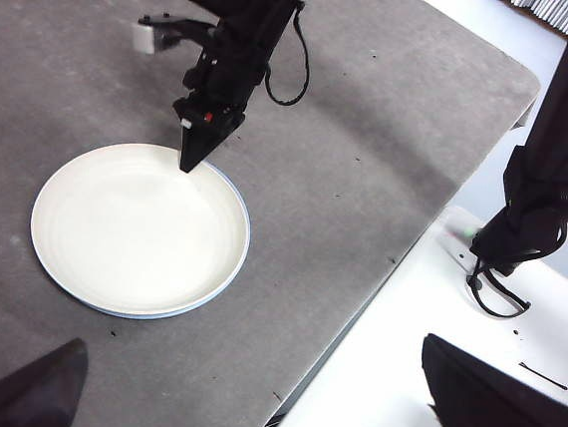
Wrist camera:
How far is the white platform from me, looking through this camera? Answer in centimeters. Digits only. 45.0
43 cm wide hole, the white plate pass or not Yep.
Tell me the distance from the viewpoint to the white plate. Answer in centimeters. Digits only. 47.3
